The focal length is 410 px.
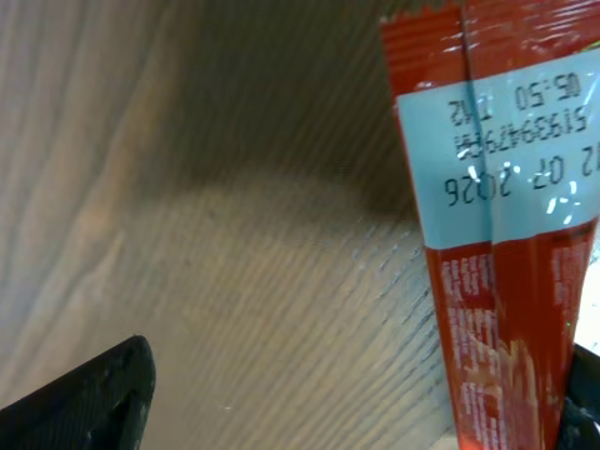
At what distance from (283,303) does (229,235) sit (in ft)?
0.111

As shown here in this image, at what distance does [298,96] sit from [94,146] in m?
0.093

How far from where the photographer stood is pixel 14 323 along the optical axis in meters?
0.225

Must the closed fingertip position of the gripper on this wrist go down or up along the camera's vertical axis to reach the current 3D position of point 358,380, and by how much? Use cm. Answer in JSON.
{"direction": "down", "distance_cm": 2.7}

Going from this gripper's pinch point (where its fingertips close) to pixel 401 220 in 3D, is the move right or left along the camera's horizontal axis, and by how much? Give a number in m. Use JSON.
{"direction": "right", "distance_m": 0.026}

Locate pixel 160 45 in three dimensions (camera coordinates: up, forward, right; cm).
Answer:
(6.5, 15.1, -5.0)

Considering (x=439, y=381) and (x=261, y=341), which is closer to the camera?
(x=439, y=381)

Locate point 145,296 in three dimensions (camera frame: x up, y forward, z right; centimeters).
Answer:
(-3.2, 18.7, -6.8)

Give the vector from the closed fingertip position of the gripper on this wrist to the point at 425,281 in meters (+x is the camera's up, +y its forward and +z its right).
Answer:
(0.015, 0.044, 0.035)

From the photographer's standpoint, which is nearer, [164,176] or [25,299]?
[164,176]

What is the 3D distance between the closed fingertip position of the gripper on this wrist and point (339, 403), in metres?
0.080

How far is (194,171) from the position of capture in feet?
0.525

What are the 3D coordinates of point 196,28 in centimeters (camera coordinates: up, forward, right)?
(6.9, 14.4, -3.6)

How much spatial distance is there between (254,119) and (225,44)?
0.027 metres

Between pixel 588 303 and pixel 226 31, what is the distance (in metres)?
0.149

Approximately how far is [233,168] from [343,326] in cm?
7.3

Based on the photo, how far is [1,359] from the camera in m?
0.238

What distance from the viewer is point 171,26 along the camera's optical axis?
148 millimetres

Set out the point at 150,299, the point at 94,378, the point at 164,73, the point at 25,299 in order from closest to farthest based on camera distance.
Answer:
the point at 94,378
the point at 164,73
the point at 150,299
the point at 25,299

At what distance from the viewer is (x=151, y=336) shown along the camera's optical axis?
192 millimetres

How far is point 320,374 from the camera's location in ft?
0.539

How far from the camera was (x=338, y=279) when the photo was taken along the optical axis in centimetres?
15.0

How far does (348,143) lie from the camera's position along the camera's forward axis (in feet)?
0.444

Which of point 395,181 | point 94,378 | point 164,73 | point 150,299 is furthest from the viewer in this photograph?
point 150,299

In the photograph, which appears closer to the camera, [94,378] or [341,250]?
[94,378]

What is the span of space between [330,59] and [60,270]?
161 mm

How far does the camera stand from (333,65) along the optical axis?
5.14 inches
